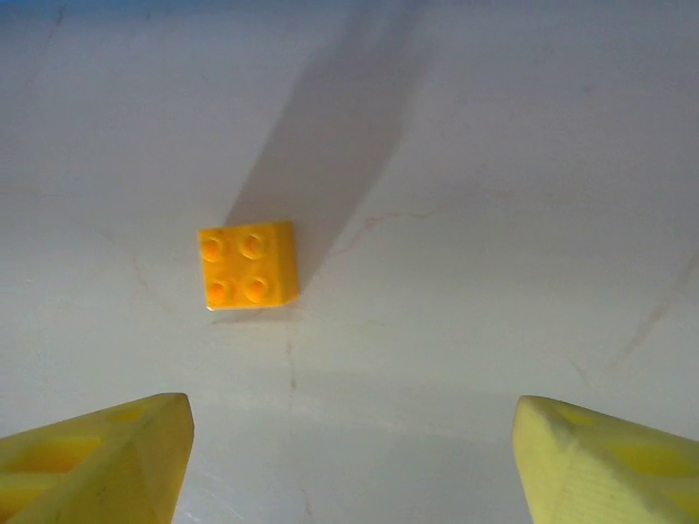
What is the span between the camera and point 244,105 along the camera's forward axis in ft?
0.564

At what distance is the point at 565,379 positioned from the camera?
0.157 metres

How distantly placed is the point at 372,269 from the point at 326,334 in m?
0.034

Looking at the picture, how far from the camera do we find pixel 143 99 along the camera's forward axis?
182mm

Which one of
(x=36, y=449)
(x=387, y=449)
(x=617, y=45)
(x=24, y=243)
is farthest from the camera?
(x=24, y=243)

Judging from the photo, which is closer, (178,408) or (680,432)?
(178,408)

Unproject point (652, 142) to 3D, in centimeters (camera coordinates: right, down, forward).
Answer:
(10.2, -4.0, 14.2)

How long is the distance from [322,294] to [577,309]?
3.74 inches

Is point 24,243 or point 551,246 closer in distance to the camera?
point 551,246

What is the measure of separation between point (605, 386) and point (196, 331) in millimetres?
165

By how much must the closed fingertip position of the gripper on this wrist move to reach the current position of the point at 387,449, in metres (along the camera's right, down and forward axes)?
(0.015, 0.043, 0.082)

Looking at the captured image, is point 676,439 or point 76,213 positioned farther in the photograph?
point 76,213

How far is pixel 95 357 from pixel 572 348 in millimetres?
208

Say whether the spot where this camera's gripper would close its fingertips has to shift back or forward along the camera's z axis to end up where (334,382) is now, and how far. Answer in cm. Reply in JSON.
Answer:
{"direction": "forward", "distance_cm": 8.4}

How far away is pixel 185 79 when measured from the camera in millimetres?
176

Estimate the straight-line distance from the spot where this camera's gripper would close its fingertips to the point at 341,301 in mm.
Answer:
81

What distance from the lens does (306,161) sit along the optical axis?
16.9 cm

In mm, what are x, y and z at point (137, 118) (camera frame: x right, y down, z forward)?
(-90, -62, 183)

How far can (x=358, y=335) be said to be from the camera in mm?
173

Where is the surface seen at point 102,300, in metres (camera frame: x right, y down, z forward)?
(-0.114, 0.018, 0.198)

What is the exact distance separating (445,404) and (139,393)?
14.0 cm

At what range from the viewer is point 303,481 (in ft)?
0.612

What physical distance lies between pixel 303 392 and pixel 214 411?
1.73 inches

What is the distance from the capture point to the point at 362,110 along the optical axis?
162 millimetres

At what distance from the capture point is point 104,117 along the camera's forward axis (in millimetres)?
187

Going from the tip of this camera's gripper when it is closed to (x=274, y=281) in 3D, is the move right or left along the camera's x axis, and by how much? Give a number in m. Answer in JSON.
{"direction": "left", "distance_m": 0.028}

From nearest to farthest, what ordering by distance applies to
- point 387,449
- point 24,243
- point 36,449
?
1. point 36,449
2. point 387,449
3. point 24,243
